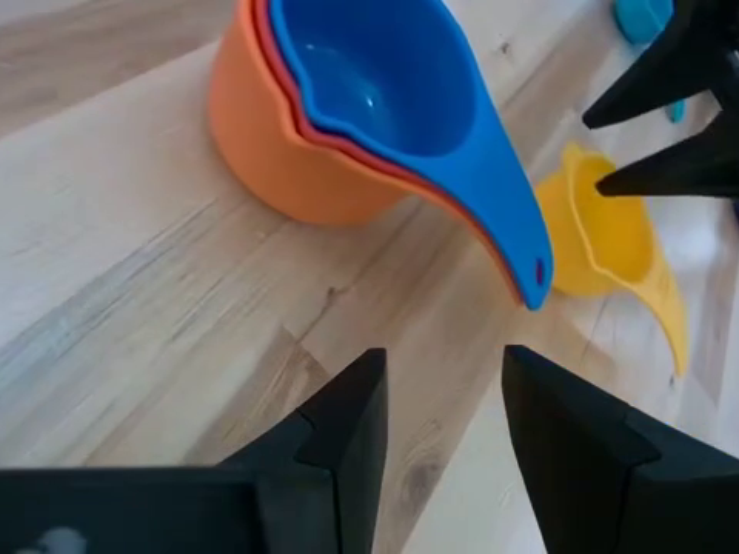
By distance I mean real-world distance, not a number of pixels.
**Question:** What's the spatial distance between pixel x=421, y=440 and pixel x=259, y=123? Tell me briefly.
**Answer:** About 12.4 cm, straight-line.

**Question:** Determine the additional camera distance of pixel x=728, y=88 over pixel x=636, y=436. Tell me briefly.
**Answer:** Looks like 13.5 cm.

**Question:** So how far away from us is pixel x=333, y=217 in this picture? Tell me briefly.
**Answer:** Approximately 17.9 cm.

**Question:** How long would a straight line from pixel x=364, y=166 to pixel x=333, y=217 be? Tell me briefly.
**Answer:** The distance is about 4.1 cm.

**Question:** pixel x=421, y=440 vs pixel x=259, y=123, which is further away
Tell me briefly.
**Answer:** pixel x=421, y=440

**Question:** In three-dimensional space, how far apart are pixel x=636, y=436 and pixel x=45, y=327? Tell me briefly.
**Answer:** Looks like 13.3 cm.

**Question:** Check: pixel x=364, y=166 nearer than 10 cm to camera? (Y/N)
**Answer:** N

